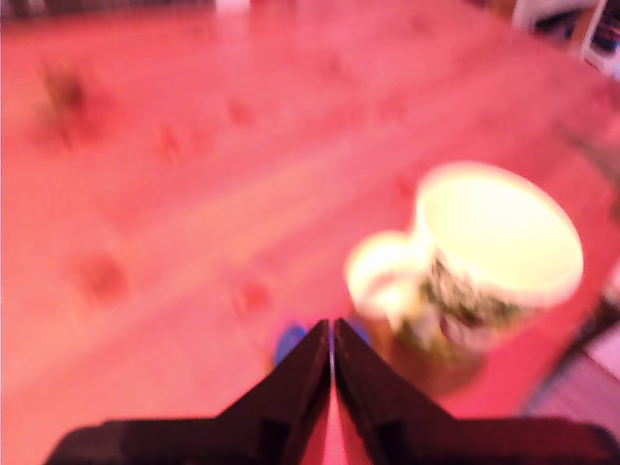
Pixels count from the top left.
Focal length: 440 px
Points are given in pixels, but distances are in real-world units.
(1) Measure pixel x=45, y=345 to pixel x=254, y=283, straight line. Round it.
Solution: Roughly 11cm.
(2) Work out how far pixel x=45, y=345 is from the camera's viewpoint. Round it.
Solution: Roughly 22cm.
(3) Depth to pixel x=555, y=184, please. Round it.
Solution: Roughly 39cm.
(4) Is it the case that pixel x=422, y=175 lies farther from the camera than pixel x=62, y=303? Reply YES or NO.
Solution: YES.
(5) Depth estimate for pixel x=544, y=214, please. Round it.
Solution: Roughly 23cm.
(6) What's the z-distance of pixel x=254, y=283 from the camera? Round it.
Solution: Roughly 26cm.
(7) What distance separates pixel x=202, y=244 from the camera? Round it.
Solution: Roughly 28cm.
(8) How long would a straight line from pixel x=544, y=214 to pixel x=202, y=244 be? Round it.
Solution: Roughly 20cm.
